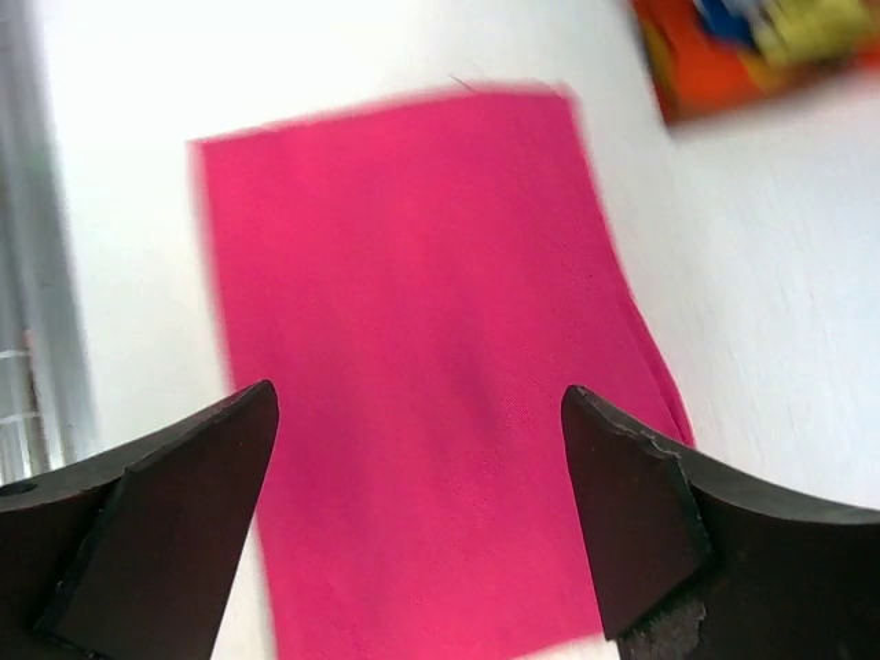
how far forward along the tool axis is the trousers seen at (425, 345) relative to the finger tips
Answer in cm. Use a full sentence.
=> Measured along the approach axis, the fingertips are short of the trousers seen at (425, 345) by 11.8 centimeters.
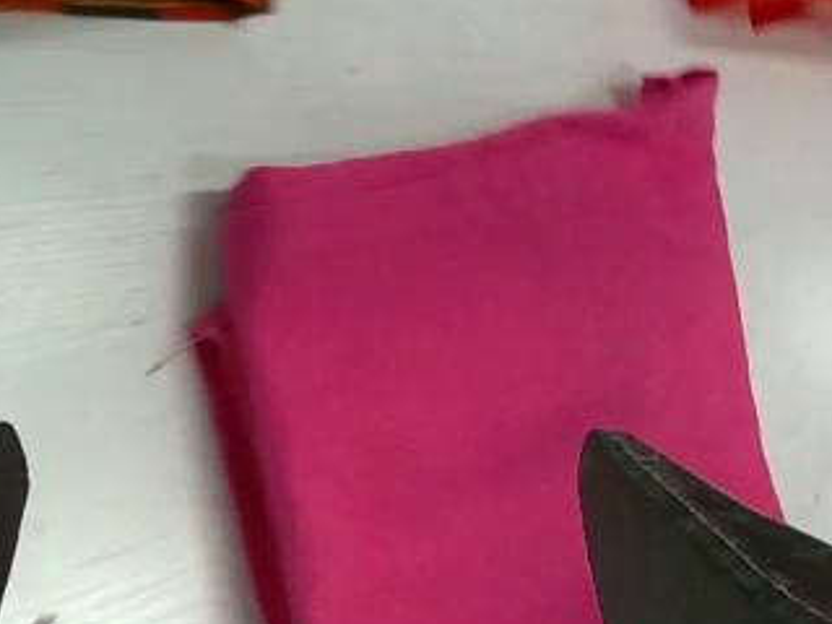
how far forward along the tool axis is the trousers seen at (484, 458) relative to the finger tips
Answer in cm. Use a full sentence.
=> Measured along the approach axis, the fingertips are short of the trousers seen at (484, 458) by 14.5 centimeters.
